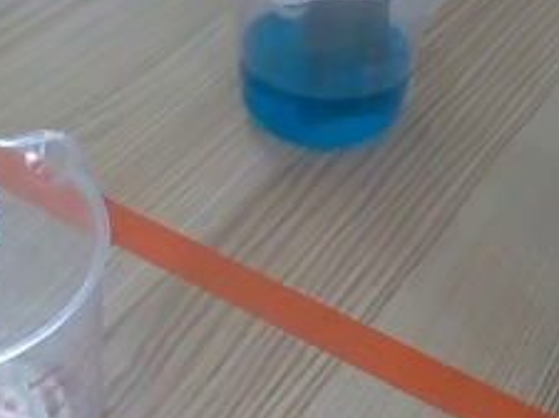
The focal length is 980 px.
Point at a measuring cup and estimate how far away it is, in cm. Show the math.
Position in the image: (324, 58)
Edges: (242, 21), (423, 21)
Size in the image = 423 − 242 = 181 px
True size ≈ 7.6 cm
Depth = focal length × true size ÷ size in the image = 980 × 7.6 ÷ 181 = 41.1 cm
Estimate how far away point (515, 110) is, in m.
0.479
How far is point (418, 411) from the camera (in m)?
0.341
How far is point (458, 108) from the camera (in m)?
0.476
